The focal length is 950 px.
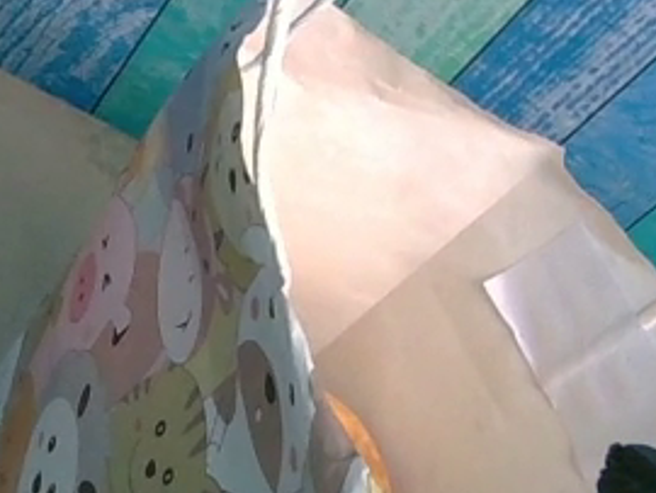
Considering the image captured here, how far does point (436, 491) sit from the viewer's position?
0.344m

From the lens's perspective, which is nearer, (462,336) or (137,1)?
(462,336)

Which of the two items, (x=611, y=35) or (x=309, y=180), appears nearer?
(x=309, y=180)

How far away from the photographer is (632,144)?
69.5 cm

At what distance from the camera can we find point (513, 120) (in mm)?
675

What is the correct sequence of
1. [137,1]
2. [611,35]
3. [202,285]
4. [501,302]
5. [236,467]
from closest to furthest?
1. [236,467]
2. [202,285]
3. [501,302]
4. [137,1]
5. [611,35]

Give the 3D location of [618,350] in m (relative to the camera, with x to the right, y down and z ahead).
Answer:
(0.084, 0.030, 0.305)

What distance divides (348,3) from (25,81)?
8.75 inches

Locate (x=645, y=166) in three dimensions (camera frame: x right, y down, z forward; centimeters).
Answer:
(21.7, -5.8, 70.9)

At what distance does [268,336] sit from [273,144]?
0.143 m

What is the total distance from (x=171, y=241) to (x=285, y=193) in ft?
0.278

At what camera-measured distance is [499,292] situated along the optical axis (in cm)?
34.0

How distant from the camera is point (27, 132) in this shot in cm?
57.1

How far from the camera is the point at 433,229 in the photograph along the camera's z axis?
0.359 meters

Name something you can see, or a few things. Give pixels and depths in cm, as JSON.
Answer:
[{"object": "bag", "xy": [343, 197], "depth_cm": 35.1}]

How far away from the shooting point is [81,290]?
310mm

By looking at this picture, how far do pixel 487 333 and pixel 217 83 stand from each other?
14.3 cm

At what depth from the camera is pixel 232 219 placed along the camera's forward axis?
225 mm
